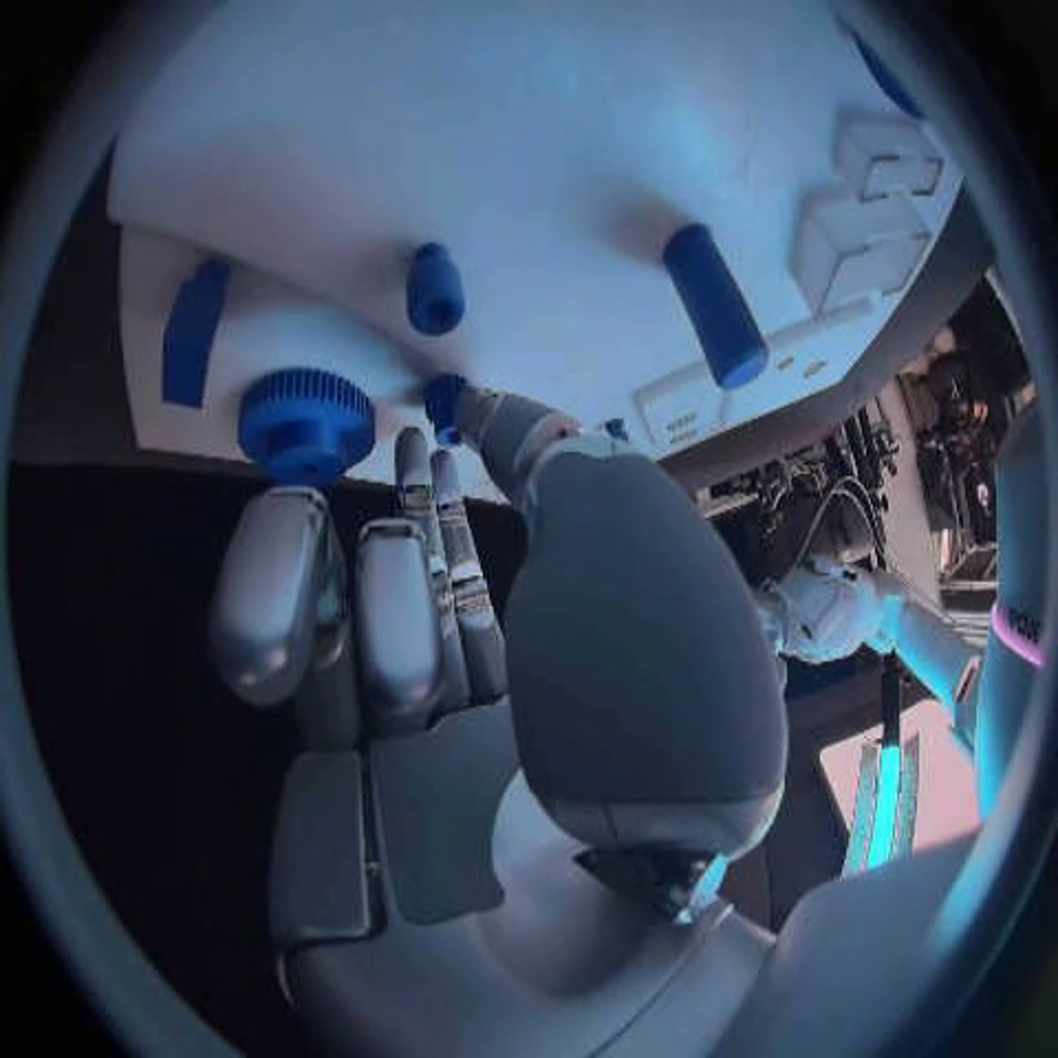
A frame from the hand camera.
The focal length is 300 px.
Taking depth into account, what's the distance between the short blue peg at 435,289 and the blue gear at 300,422?

78 mm.

how big is the short blue peg at 435,289 lengthwise

19 mm.

Between the blue gear at 300,422 and the longer blue cylinder at 715,300, what's closest to the camera?

The longer blue cylinder.

